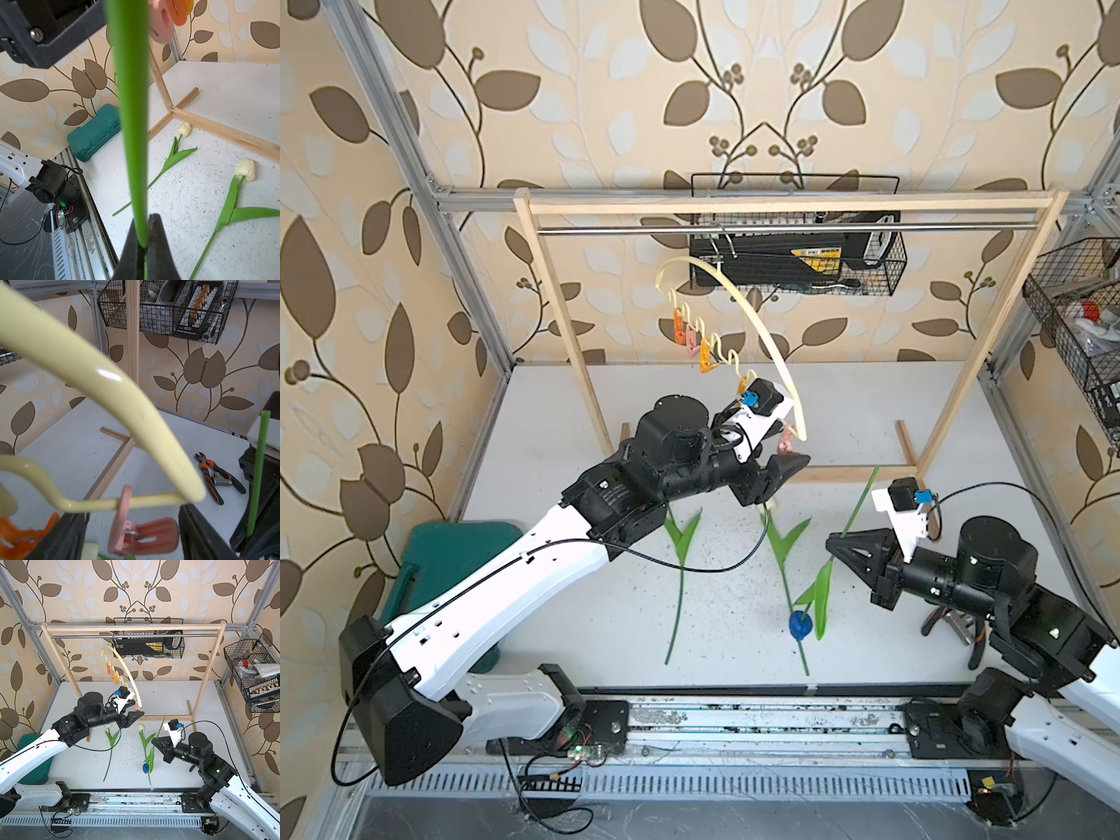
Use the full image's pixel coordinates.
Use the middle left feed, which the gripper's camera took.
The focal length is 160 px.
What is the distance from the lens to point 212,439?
1.987ft

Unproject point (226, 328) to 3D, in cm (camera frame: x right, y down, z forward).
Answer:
(27.6, -27.1, 52.2)

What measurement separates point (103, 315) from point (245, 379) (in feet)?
1.72

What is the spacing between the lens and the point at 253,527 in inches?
6.10

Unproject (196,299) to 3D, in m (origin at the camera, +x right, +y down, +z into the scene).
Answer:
(0.153, -0.307, 0.443)

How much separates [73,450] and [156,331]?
449mm

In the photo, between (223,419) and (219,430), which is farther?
(223,419)

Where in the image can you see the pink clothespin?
(142, 534)

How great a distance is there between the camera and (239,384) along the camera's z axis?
0.60 metres

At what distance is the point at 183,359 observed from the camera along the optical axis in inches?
25.26

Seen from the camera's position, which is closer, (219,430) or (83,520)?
(83,520)

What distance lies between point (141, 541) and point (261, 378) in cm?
64.5

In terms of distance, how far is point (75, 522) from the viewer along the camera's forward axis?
0.250 feet

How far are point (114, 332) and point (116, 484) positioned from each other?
0.60 metres

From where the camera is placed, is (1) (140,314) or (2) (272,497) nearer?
(2) (272,497)

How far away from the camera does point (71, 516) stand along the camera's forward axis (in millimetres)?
77

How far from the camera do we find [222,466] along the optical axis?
527 millimetres

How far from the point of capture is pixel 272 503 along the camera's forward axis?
160 millimetres
